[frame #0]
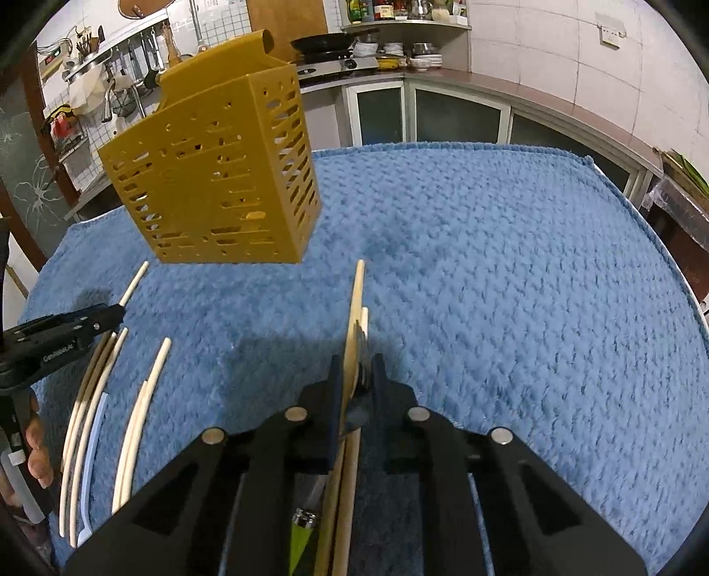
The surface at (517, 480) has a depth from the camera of 0.05 m.
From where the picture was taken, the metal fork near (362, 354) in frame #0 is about 0.14 m away.
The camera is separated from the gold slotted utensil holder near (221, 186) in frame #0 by 0.15 m.
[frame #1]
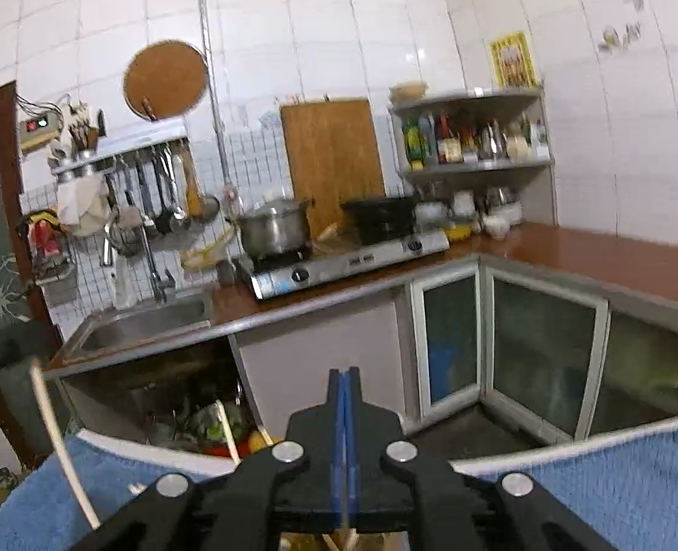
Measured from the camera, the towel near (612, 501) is 0.28 m away.
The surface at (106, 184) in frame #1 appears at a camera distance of 1.26 m.
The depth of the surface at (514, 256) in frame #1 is 1.19 m.
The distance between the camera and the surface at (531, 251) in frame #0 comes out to 0.18 m.
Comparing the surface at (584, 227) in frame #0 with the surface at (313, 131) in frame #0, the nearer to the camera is the surface at (584, 227) in frame #0.
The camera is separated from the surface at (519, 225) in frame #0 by 0.20 m.
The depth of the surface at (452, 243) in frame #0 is 0.19 m.
